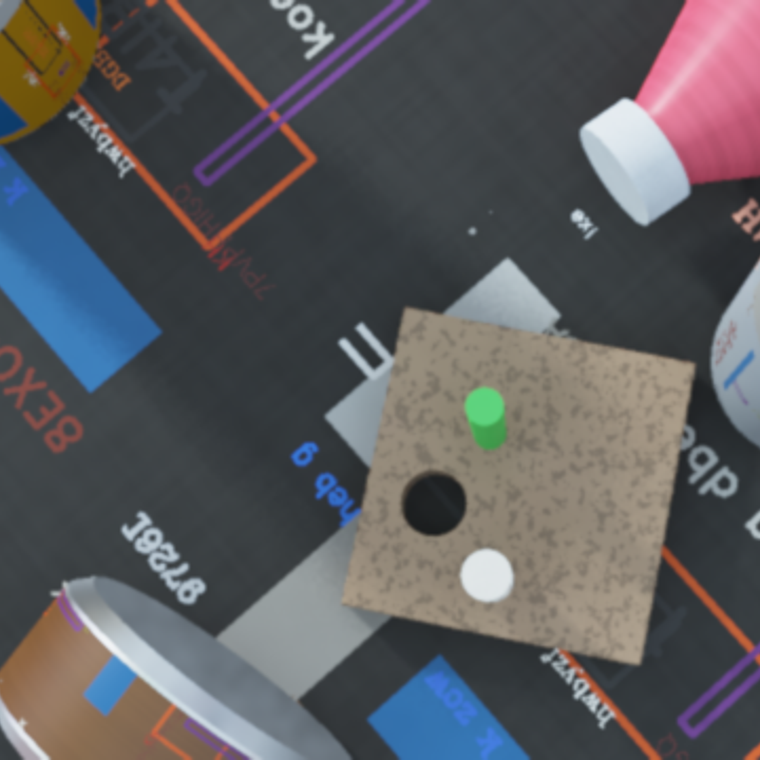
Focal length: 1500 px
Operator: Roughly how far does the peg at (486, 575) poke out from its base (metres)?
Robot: 0.050 metres
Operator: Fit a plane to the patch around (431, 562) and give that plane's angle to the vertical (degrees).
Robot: 90 degrees
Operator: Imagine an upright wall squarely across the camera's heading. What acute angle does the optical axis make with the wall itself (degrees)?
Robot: 11 degrees
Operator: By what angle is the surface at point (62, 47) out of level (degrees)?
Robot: 90 degrees
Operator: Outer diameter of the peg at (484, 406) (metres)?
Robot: 0.009 metres
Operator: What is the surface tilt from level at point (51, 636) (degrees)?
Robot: 52 degrees
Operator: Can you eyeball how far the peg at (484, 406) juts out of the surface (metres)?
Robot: 0.052 metres
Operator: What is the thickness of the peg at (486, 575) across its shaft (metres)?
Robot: 0.011 metres
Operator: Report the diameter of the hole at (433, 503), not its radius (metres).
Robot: 0.018 metres
